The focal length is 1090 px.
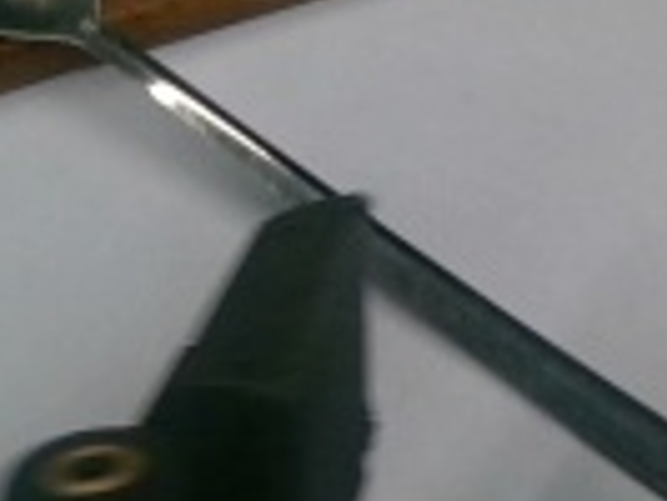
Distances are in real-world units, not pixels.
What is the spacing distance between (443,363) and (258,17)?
7.7cm

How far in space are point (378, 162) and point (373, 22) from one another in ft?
0.109

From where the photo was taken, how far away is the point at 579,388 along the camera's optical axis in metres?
0.153

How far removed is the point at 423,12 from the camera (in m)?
0.199

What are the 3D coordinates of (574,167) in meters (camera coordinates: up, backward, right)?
(0.014, -0.178, 0.040)

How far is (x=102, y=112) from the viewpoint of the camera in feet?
0.604

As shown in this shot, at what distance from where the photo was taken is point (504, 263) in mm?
167

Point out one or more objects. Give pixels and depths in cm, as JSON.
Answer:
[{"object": "spoon", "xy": [168, 62], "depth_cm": 19.1}]

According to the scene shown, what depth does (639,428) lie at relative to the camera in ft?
0.488

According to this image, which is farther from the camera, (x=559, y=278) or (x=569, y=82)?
(x=569, y=82)

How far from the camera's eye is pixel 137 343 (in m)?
0.159

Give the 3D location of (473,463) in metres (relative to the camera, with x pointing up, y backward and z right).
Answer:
(-0.029, -0.148, 0.019)

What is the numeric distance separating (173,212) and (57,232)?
17 mm

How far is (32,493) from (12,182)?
11.6 centimetres

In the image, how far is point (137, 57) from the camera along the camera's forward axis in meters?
0.180

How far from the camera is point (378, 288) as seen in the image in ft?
0.537

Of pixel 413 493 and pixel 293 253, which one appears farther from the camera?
pixel 413 493

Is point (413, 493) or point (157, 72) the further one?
point (157, 72)
